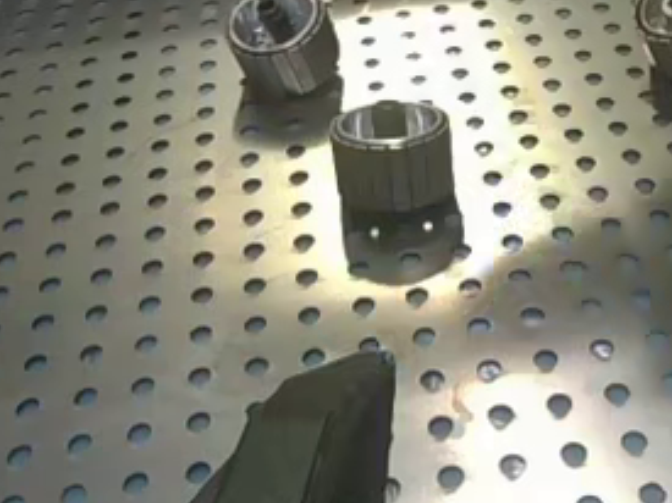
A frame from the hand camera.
distance from the point at (367, 423) to the point at (546, 428), in cm?

15.2

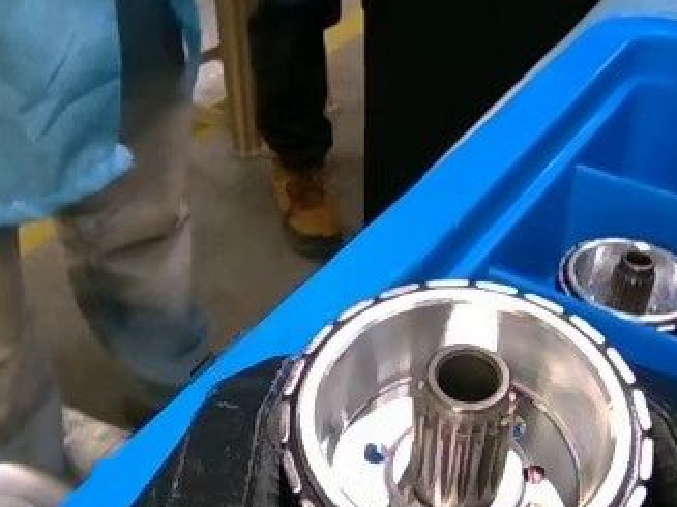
distance from the point at (448, 191) to the point at (564, 377), in cm?

8.4

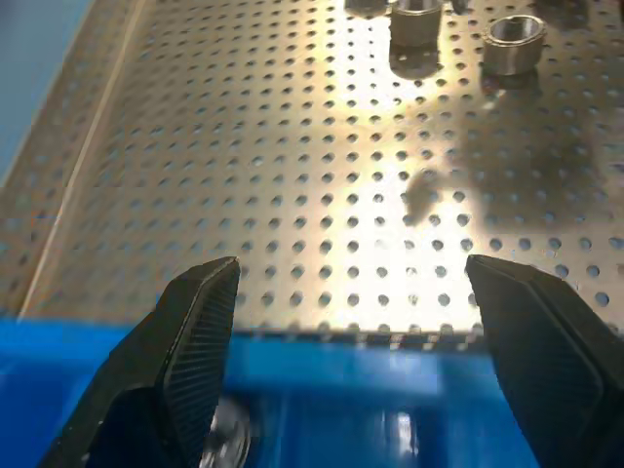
distance from the point at (422, 217) to the point at (501, 355), in cm?

13.9

